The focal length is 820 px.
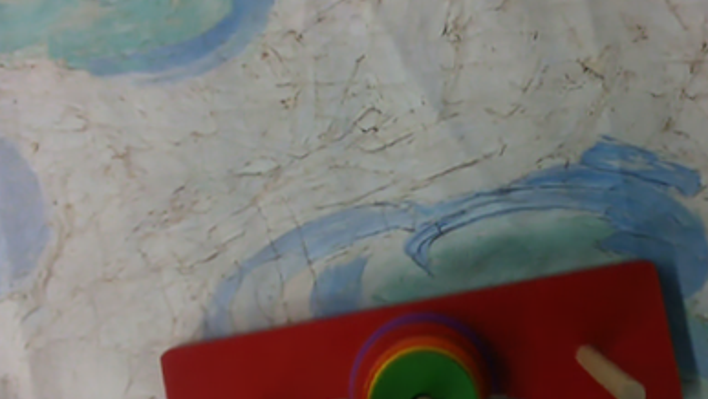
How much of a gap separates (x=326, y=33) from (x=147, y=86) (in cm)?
6.9

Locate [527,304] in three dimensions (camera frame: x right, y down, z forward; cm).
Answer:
(6.2, 3.8, 29.3)

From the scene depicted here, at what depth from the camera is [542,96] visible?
0.30m

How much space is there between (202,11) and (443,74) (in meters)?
0.09

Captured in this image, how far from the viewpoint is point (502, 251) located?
0.993 ft

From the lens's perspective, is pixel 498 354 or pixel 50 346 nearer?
pixel 498 354

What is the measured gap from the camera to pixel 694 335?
296mm

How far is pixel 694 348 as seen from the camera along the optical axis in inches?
11.65

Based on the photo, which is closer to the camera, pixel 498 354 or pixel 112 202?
pixel 498 354

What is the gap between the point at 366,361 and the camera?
0.932 ft

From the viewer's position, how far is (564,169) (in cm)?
30.1

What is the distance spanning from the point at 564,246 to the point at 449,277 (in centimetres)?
4.4

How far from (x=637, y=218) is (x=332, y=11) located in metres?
0.14

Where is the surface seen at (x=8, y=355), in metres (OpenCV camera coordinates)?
(-0.124, 0.056, 0.315)

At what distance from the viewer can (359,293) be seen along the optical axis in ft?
1.01

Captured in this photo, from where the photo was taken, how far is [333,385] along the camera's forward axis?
298 millimetres

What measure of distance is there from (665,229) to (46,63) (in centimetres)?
23.6

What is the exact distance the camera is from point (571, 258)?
300 millimetres

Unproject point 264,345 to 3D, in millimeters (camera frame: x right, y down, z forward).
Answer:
(-32, 52, 301)

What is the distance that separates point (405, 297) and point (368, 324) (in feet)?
0.06
